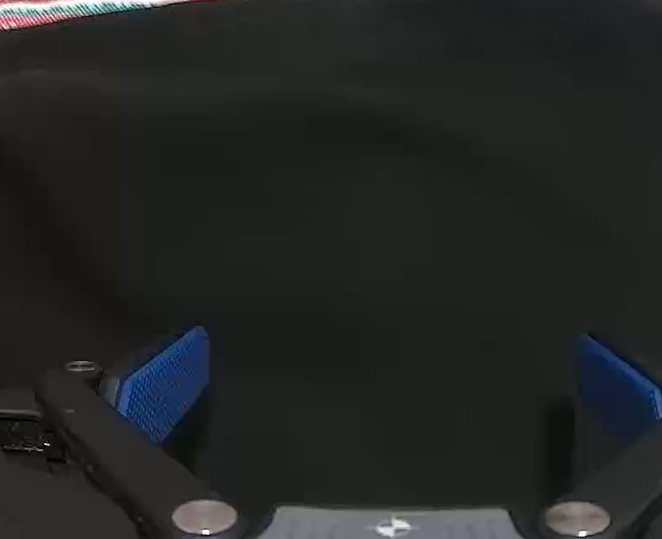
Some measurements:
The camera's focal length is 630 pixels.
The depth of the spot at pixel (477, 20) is 22.4 cm.
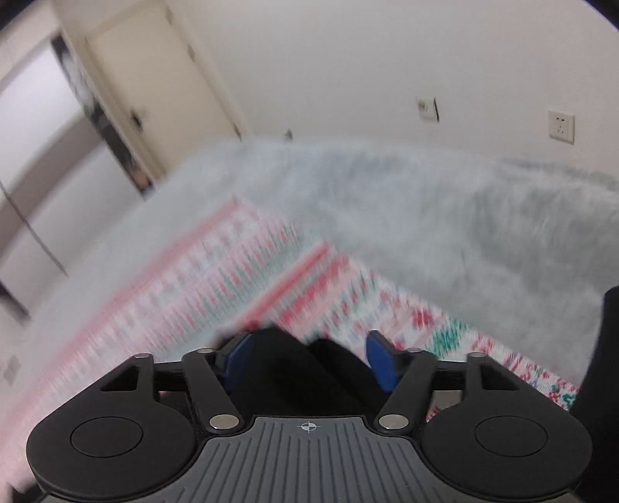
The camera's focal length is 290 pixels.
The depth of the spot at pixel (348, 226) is 27.4 cm.
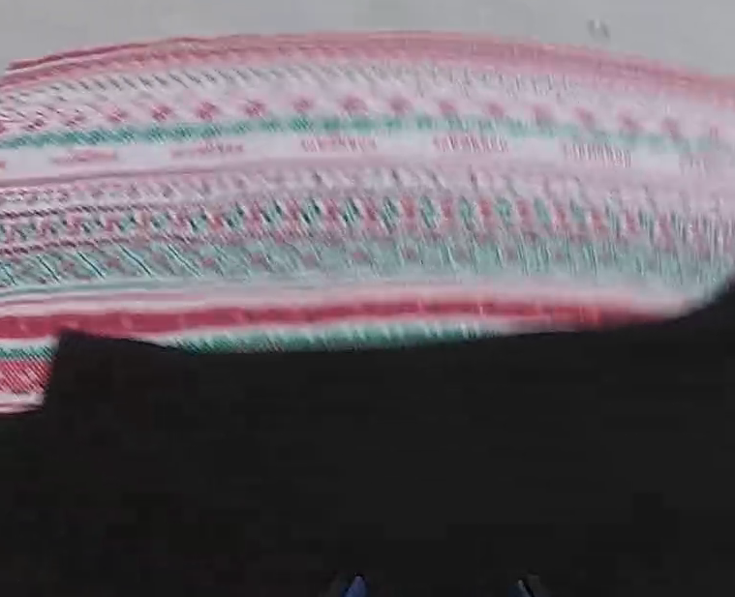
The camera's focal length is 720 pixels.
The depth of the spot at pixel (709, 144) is 39.9 cm.
